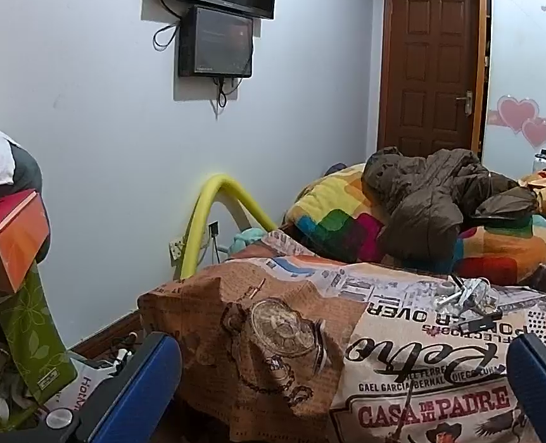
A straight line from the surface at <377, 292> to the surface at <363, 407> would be 29.9 centimeters long.
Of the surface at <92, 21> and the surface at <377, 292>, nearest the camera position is the surface at <377, 292>.
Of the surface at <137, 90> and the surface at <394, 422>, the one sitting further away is the surface at <137, 90>.
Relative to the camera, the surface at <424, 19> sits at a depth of 279.2 centimeters.
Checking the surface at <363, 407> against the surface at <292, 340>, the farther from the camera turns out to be the surface at <292, 340>.
